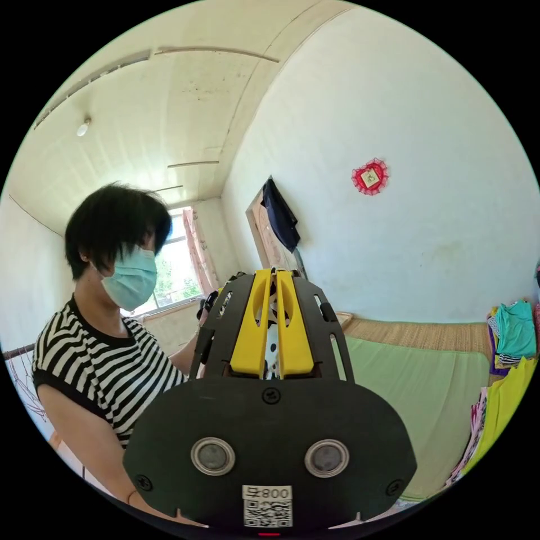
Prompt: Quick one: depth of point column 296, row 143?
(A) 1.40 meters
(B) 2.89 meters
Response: (A)

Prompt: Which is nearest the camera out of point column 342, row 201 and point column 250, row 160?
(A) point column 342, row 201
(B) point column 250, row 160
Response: (A)

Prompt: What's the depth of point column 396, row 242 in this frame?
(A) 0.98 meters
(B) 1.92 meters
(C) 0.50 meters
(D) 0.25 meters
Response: (A)

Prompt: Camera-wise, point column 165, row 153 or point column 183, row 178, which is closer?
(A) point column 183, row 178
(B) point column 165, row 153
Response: (B)

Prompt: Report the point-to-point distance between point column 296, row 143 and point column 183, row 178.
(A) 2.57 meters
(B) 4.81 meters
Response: (A)

